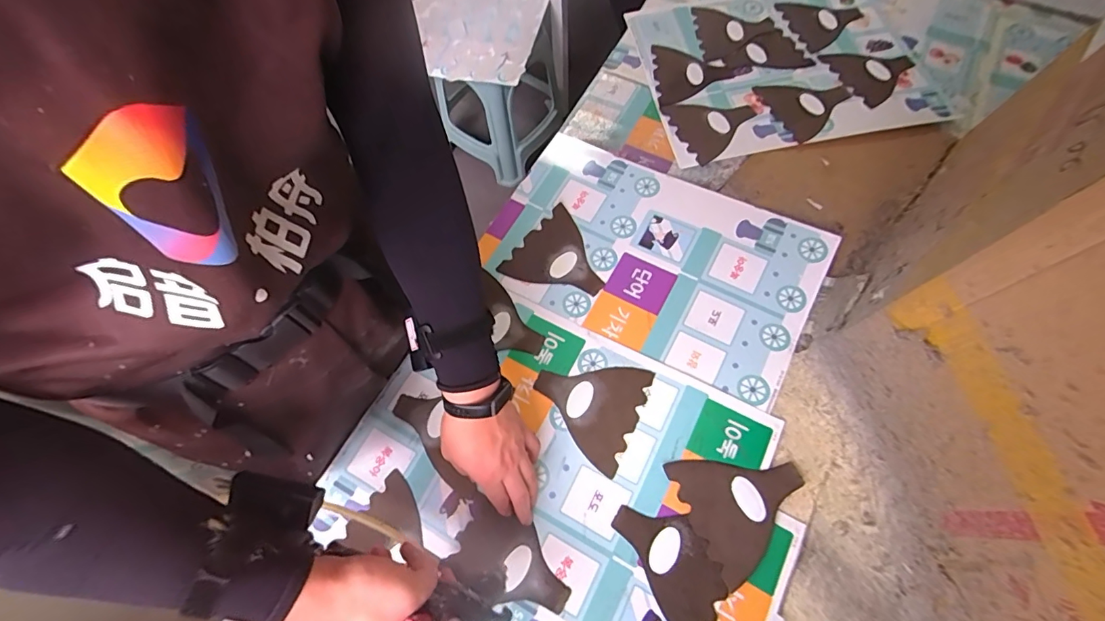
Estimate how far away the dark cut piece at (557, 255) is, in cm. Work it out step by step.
Edges: (498, 272), (565, 206)
True span ~ 13.6 cm
Span in the image = sqrt((565 - 498)**2 + (272 - 206)**2) = 94 px
Focal length ~ 470 px
Depth = focal length * true span / span in the image = 470 * 13.6 / 94 = 68.0 cm
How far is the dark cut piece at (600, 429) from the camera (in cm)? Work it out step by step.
Edges: (532, 384), (651, 384)
True span ~ 15.0 cm
Span in the image = 651 - 532 = 119 px
Depth = focal length * true span / span in the image = 470 * 15.0 / 119 = 59.2 cm
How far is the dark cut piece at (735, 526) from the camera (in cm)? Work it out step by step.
Edges: (667, 476), (802, 476)
True span ~ 15.3 cm
Span in the image = 802 - 667 = 135 px
Depth = focal length * true span / span in the image = 470 * 15.3 / 135 = 53.3 cm
